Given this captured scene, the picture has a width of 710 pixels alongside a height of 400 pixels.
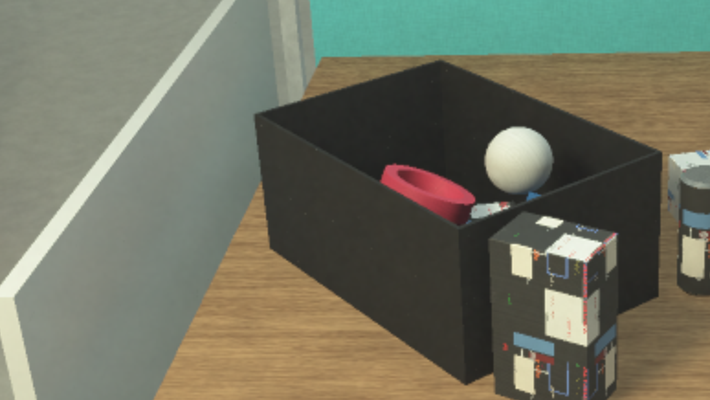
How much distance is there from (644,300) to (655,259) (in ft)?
0.151

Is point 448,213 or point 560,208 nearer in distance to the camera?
point 560,208

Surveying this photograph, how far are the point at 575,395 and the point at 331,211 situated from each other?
0.350 metres

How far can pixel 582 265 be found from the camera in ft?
3.706

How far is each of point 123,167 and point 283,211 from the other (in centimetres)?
18.1

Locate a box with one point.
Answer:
(554, 314)

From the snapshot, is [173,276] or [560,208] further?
[173,276]

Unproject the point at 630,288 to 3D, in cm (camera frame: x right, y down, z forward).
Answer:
(28.7, 9.3, 136.0)

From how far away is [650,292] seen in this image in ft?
4.531

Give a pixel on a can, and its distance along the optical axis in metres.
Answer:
(703, 230), 1.345 metres

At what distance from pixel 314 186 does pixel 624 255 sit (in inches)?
13.26

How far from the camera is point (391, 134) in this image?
1603 millimetres

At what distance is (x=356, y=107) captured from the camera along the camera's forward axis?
1561 millimetres

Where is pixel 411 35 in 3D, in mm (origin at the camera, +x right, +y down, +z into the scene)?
(92, -264, 2126)

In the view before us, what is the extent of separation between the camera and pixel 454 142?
64.33 inches

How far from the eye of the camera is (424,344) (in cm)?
131.5

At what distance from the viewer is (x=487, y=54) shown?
2.120 meters

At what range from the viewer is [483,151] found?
5.199 feet

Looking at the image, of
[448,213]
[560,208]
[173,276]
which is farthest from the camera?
[173,276]
